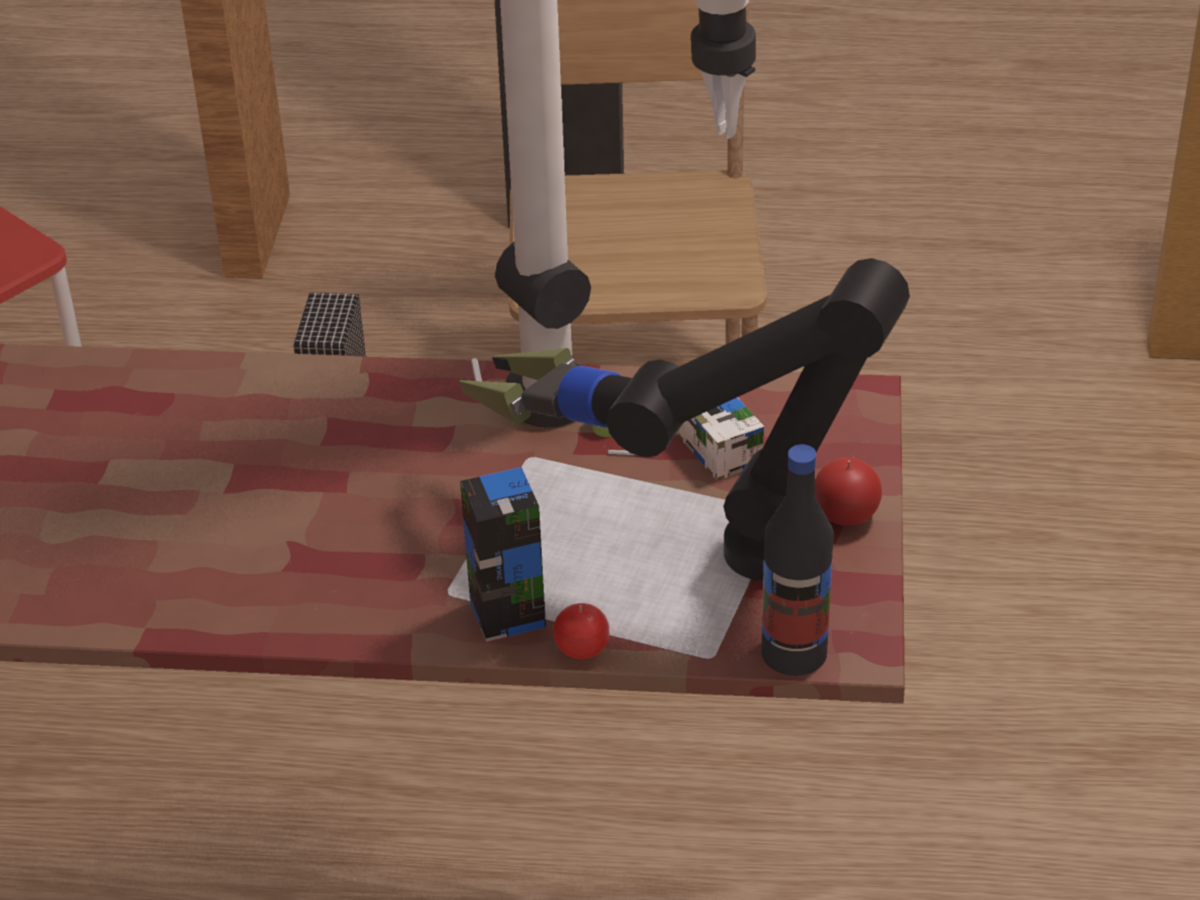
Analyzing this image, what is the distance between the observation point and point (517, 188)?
2.841 m

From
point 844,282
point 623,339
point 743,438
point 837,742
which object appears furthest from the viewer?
point 623,339

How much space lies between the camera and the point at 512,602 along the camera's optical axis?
107.06 inches

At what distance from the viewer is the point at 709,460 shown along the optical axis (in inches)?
116.30

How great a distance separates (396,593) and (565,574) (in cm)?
20.3

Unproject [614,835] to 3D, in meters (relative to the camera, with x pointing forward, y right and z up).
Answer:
(3.707, 0.023, -0.606)

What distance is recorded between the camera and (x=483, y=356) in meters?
4.649

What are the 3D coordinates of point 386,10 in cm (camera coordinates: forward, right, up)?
(569.4, -51.6, 106.1)

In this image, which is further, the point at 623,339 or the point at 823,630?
the point at 623,339

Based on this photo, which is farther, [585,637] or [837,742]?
[837,742]

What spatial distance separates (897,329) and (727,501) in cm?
199.4

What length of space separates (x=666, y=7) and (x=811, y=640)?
1.718 m

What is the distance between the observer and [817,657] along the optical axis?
268.6 centimetres

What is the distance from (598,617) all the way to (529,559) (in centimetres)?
10.4

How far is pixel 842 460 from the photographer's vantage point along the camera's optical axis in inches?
112.73

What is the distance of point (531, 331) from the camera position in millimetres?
2972

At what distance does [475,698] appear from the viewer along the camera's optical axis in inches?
155.16

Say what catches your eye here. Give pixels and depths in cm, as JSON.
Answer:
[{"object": "bottle", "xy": [797, 574], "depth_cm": 259.1}]
